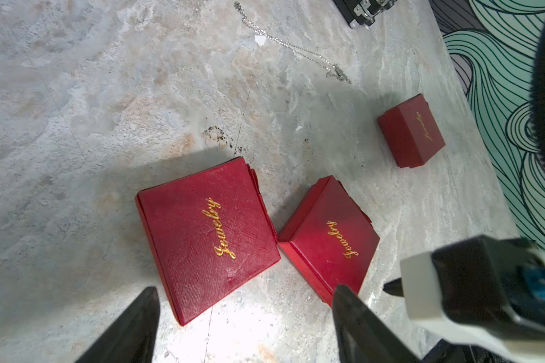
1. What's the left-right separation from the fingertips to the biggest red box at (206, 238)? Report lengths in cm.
3 cm to the left
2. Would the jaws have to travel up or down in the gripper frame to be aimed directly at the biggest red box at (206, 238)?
down
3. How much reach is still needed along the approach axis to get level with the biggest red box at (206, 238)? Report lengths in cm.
6 cm
